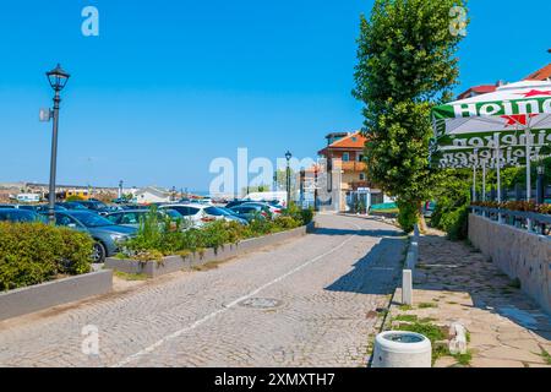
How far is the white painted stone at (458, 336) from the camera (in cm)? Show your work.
Endpoints: (457, 321), (457, 354)
Physical span ~ 38.3 cm
Apparent span = 354 - 321 = 33 px
Focal length ~ 460 px
Depth = focal length * physical span / apparent span = 460 * 38.3 / 33 = 533.9 cm
